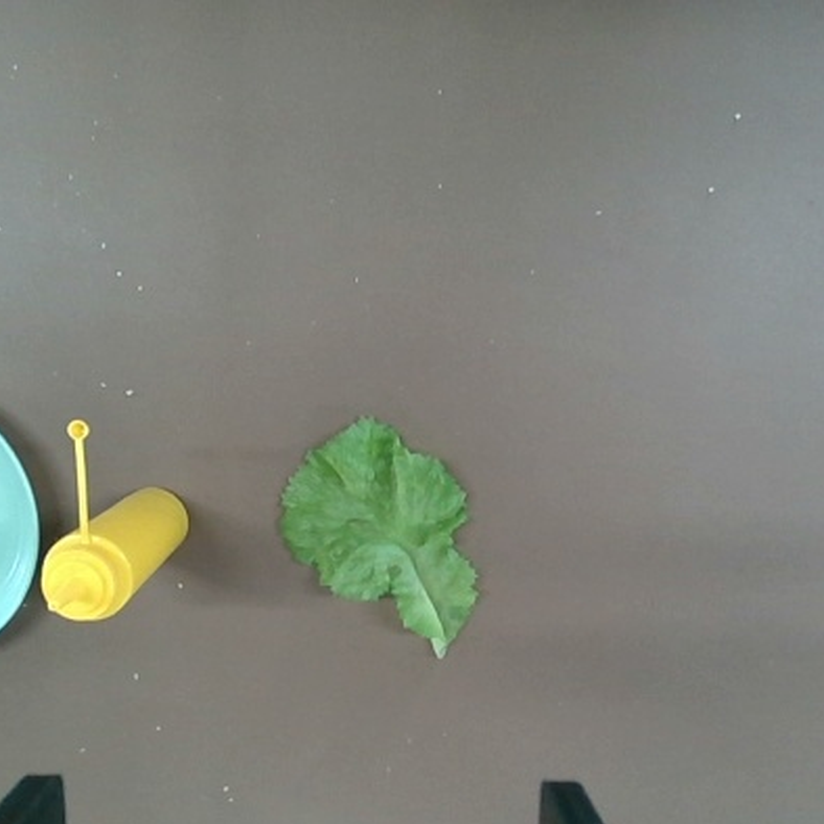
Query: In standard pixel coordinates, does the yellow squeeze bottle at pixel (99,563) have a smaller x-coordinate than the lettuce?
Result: Yes
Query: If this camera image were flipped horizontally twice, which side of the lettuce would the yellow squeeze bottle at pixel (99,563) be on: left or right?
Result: Left
